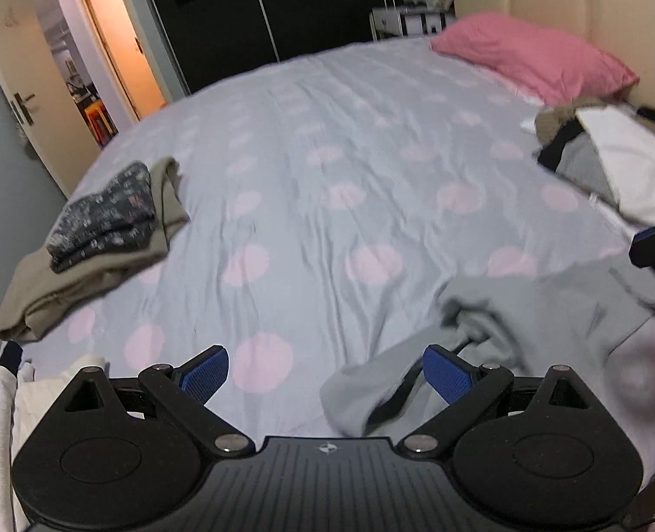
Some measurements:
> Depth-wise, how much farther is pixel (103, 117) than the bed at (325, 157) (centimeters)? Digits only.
218.4
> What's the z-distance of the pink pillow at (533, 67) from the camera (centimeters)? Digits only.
63.3
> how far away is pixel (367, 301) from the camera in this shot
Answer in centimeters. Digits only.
35.0
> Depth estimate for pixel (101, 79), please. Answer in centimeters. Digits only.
231.5
